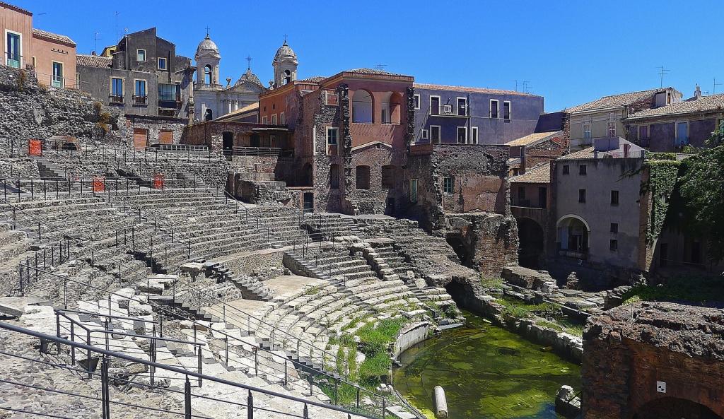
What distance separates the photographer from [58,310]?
10883 millimetres

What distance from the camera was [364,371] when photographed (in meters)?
18.4

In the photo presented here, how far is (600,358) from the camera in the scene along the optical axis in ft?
43.9

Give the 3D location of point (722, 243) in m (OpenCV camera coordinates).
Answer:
(16.47, 1.55, 27.33)

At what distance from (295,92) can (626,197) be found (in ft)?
69.2

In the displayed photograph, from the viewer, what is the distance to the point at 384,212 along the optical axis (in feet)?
123

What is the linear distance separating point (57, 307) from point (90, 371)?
14.4 ft

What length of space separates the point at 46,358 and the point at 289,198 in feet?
79.8

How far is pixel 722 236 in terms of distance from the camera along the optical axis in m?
27.2

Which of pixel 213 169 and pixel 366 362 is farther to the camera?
pixel 213 169

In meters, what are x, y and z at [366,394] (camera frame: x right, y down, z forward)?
(0.12, 5.02, 16.19)

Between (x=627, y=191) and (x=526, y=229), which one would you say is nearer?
(x=627, y=191)

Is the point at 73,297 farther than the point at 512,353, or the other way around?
the point at 512,353

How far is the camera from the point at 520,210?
39094 millimetres

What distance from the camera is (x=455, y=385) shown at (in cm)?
1975

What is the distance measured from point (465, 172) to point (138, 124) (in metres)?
20.5

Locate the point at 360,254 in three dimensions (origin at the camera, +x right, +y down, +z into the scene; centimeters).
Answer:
(-9, 225, 2973)

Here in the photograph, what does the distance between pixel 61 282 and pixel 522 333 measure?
17805mm

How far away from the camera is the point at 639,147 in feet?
116

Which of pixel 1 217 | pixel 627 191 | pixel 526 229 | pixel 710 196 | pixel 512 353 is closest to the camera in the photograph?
pixel 1 217

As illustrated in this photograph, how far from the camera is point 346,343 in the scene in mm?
20281

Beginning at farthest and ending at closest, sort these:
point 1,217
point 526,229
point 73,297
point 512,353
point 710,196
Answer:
point 526,229 → point 710,196 → point 512,353 → point 1,217 → point 73,297

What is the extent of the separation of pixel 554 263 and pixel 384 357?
1984cm
